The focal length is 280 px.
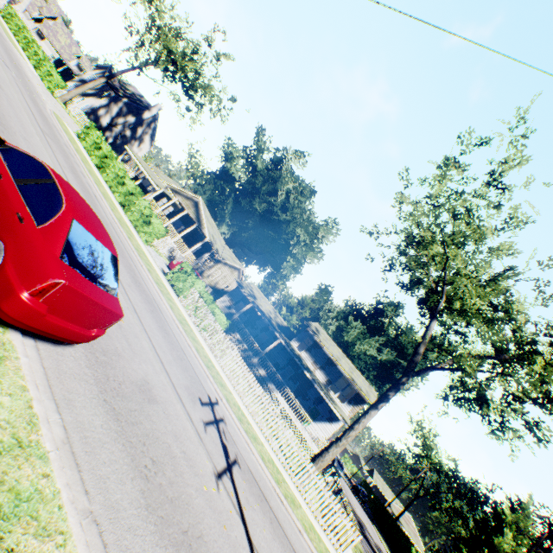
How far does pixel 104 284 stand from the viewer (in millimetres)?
4699

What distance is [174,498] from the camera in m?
4.84

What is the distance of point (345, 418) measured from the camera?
2589cm

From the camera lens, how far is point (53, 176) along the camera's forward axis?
4.67 metres

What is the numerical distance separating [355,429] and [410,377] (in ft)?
14.4

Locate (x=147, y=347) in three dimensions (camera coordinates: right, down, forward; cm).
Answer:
(-379, 209, 812)

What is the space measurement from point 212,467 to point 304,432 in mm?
20603

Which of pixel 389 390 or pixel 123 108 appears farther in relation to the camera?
pixel 123 108

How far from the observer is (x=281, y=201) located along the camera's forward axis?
206 feet

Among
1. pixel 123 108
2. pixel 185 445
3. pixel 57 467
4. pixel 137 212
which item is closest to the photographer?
pixel 57 467

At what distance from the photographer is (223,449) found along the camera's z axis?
823 centimetres

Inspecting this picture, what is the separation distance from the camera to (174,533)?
170 inches

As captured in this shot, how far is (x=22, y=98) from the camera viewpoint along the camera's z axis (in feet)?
49.1

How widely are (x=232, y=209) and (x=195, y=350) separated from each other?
64707mm

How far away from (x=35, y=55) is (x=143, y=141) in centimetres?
1941

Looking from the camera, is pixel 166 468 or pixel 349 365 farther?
pixel 349 365

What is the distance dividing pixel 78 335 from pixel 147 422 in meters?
2.42

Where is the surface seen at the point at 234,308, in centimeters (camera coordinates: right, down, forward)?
(-543, 408, 3581)

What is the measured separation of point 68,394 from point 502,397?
17.8m

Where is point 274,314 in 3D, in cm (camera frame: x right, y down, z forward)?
(-30, 516, 3797)

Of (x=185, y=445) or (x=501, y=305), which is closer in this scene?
(x=185, y=445)

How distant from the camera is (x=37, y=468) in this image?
299cm

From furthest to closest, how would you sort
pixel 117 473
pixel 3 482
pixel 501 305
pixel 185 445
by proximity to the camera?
pixel 501 305 → pixel 185 445 → pixel 117 473 → pixel 3 482
